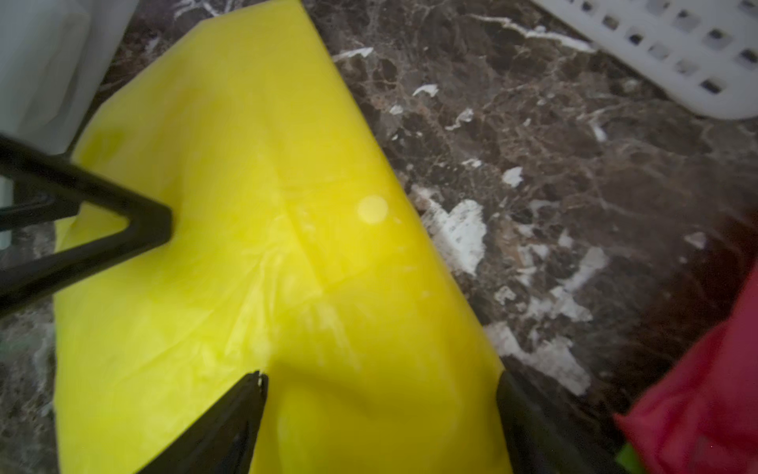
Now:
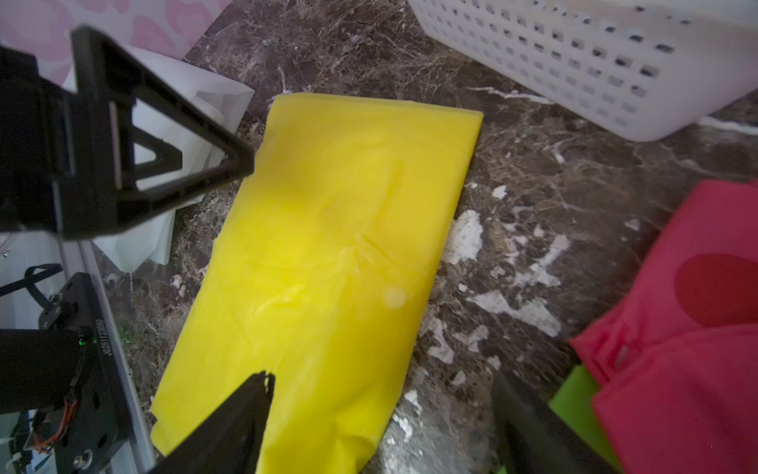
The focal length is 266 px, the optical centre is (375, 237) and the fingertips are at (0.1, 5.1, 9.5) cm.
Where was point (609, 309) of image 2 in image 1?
[667, 367]
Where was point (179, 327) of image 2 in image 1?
[29, 346]
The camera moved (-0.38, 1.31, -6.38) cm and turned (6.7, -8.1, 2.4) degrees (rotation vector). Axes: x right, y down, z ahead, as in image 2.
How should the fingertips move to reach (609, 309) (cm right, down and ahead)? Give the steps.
In image 1: (667, 367)
Lens distortion: small
With the camera's turn undone = (667, 367) rotated by (-6.7, 8.1, -2.4) degrees = (803, 424)
Parallax in x = 803 - 609 = 194 px
Pixels from centre = 803 - 375 = 428 px
Depth = (focal length · move right - pixels from centre · move ahead) / parallax = (266 · (-0.38) - 428 · (-6.38)) / 194 = (-101.08 - (-2730.64)) / 194 = 2629.56 / 194 = 13.6 cm
Right of the camera ≈ 12.0 cm
Down from the camera ≈ 3.4 cm
Offset = (right, down, depth) - fingertips = (12.0, 3.4, 13.6) - (0.1, 5.1, 9.5) = (11.9, -1.7, 4.1) cm
Between the fingers? no
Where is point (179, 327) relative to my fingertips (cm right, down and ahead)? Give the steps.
In image 1: (29, 346)
Lens distortion: small
With the camera's turn undone = (29, 346) rotated by (-6.7, 8.1, -2.4) degrees = (105, 377)
Parallax in x = 105 - 179 = -74 px
Pixels from centre = 105 - 375 = -270 px
Depth = (focal length · move right - pixels from centre · move ahead) / parallax = (266 · (-0.38) - (-270) · (-6.38)) / (-74) = (-101.08 - 1722.6) / (-74) = -1823.68 / (-74) = 24.6 cm
Right of the camera ≈ -18.2 cm
Down from the camera ≈ 7.8 cm
Offset = (right, down, depth) - fingertips = (-18.2, 7.8, 24.6) - (0.1, 5.1, 9.5) = (-18.3, 2.7, 15.1) cm
Between the fingers? no
